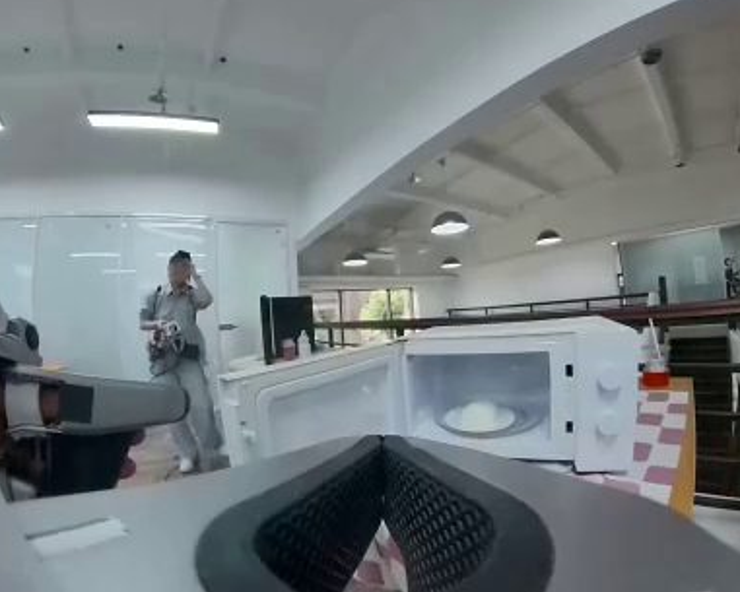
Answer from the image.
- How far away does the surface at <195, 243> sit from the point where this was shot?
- 3373 millimeters.
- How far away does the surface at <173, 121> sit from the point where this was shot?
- 2134 millimeters.
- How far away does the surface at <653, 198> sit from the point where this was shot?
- 3283 millimeters.
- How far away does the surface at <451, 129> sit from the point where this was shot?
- 1654 millimeters.
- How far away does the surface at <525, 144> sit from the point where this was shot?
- 3615 millimeters.
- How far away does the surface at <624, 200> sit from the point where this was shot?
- 3674 millimeters.
